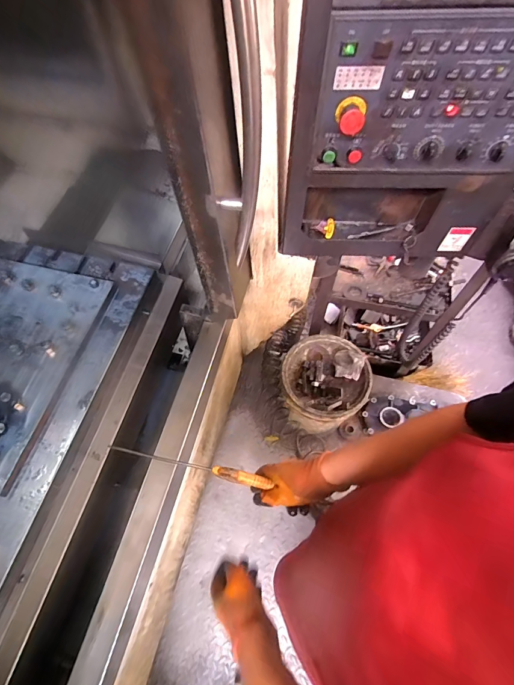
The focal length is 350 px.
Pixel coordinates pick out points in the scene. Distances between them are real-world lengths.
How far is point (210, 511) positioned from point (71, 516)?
64.0cm

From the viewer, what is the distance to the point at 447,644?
21.8cm

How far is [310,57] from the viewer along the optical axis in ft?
1.929

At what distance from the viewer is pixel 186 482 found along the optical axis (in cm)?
102.3

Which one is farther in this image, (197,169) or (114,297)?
(114,297)

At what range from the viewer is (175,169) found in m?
0.640

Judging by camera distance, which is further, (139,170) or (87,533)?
(139,170)

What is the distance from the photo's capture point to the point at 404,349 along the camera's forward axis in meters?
2.040

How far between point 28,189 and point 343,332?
2057 mm

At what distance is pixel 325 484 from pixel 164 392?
848 mm

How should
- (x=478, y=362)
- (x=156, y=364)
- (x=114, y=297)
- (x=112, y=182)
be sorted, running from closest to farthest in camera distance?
(x=114, y=297), (x=156, y=364), (x=112, y=182), (x=478, y=362)

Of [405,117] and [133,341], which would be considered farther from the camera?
[133,341]

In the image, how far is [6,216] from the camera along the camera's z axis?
6.967ft

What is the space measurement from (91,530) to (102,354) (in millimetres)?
569

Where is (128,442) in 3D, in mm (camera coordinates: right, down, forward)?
(-428, 336, 1142)

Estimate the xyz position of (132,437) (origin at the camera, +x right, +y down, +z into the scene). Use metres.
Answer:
(-0.418, 0.321, 1.155)

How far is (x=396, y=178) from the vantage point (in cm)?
77.2

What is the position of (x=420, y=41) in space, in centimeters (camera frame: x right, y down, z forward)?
(24.5, -45.3, 56.6)

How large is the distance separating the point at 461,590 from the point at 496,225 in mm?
862

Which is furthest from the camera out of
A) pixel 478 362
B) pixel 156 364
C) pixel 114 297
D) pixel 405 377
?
pixel 478 362

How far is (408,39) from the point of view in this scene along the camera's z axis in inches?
22.22

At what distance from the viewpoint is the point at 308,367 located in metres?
1.267

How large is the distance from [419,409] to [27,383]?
1423mm
